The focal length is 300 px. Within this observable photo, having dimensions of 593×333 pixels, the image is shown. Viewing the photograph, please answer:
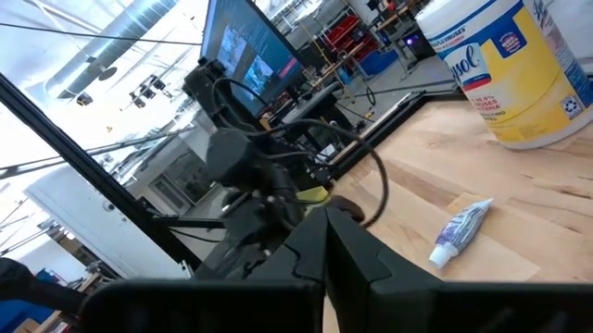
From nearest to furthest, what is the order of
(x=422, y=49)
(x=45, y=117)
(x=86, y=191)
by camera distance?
1. (x=45, y=117)
2. (x=86, y=191)
3. (x=422, y=49)

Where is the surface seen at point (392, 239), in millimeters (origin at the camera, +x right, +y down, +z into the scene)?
(136, 100, 423)

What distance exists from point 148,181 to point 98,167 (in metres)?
4.230

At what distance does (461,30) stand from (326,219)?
1.084 feet

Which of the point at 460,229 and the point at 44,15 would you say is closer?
the point at 460,229

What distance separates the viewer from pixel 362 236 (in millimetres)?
79

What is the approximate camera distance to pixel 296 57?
1.058 m

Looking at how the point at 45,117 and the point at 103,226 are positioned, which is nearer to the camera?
the point at 45,117

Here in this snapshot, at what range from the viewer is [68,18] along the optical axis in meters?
3.041

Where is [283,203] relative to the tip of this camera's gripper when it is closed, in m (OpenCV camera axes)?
(-0.027, 0.023, 0.253)

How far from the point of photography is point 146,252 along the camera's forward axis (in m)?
3.718

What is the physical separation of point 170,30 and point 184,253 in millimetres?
4400

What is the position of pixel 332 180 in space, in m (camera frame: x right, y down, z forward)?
(0.092, 0.032, 0.772)

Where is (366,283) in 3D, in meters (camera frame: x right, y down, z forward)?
(0.014, 0.023, 0.061)

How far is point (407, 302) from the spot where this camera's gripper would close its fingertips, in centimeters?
6.5

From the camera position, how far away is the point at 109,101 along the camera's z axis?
4.221 m

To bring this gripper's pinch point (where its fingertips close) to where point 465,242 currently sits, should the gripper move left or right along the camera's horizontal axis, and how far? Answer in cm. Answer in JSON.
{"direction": "right", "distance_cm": 17.0}

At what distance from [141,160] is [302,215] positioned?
4806 mm

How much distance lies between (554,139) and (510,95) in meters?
0.075

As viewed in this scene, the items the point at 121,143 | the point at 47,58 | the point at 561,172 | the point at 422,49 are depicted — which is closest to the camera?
the point at 561,172

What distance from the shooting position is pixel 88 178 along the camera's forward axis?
2.321ft

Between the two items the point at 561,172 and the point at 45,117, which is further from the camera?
the point at 45,117

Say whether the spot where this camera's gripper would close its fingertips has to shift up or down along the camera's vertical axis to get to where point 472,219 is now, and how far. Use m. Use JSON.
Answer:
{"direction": "down", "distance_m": 0.038}

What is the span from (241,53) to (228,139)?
3.218ft

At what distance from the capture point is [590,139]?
31.9 centimetres

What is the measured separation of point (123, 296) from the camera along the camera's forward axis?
3.4 centimetres

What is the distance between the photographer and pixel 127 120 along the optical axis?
4.399 m
